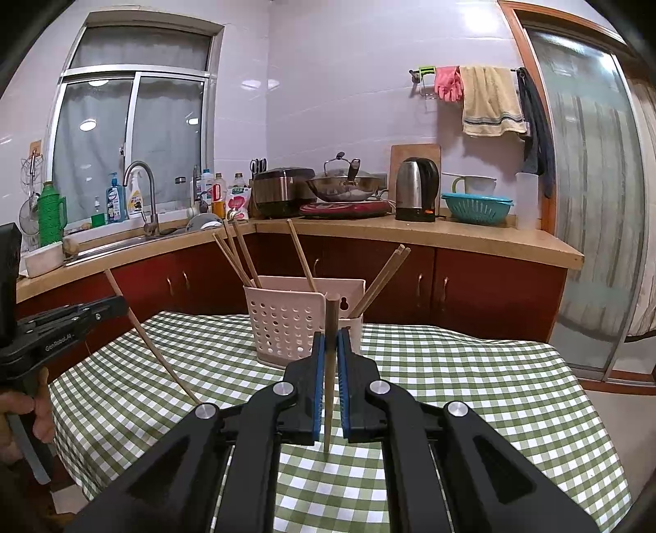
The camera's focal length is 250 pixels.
Q1. Is point [472, 94] in front of point [307, 173], as seen from the camera? Return a boolean.
A1. true

Q2. What distance separates point [432, 158] from the camera, in inches? A rough figure will do.
A2. 39 inches

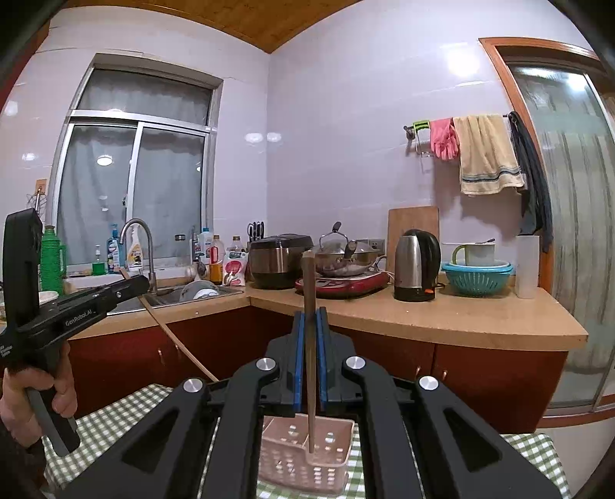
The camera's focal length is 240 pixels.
Q3. Is point [271, 167] in front of point [373, 316], as seen from the camera? Return a boolean.
A3. false

Q4. What distance separates point [303, 124] from the camera, in inches? A rough figure will do.
A4. 56 inches

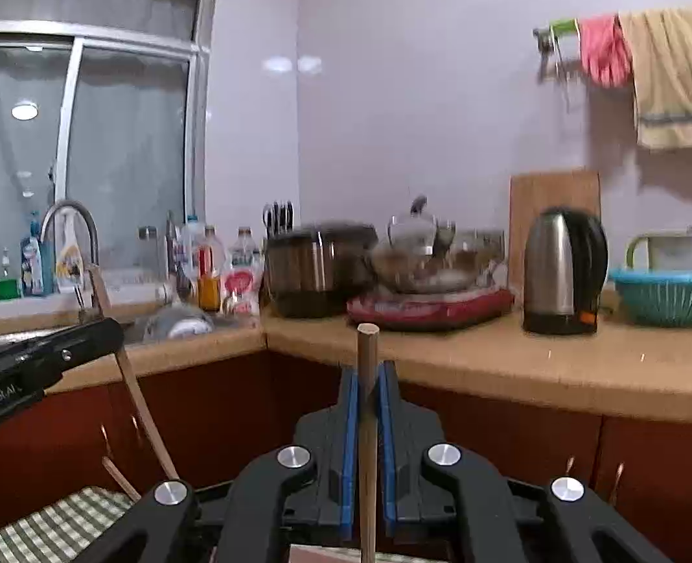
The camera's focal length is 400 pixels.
Q5. Is point [174, 312] in front of point [178, 237], as seen from the camera? Return a boolean.
A5. true

Q6. What distance separates point [531, 66] from the camera, in inches? A rough figure will do.
A6. 36 inches

